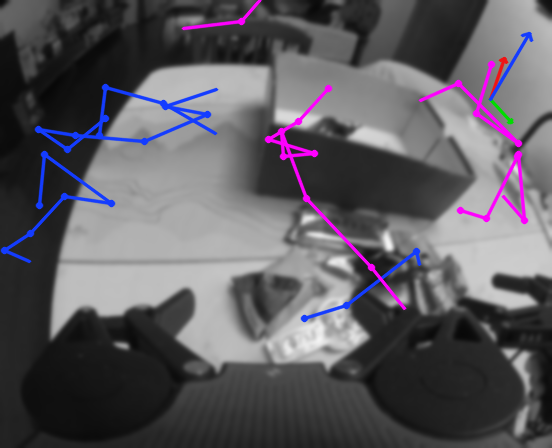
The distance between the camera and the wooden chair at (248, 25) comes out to seven hundred fifteen millimetres.
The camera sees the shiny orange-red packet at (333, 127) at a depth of three hundred fifteen millimetres.
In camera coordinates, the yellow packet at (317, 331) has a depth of two hundred twenty-three millimetres.
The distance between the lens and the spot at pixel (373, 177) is two hundred sixty-nine millimetres.
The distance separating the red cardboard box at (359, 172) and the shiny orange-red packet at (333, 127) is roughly ninety millimetres.
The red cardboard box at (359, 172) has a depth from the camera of two hundred sixty-five millimetres.
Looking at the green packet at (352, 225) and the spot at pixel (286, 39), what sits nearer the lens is the green packet at (352, 225).
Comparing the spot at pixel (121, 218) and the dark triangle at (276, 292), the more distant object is the spot at pixel (121, 218).
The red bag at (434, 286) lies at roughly two hundred forty-five millimetres from the camera.
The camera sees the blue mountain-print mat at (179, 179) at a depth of three hundred three millimetres.
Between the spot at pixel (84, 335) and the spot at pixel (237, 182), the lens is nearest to the spot at pixel (84, 335).
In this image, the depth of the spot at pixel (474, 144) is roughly five hundred fifty-five millimetres.
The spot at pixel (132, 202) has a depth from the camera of two hundred seventy-four millimetres.
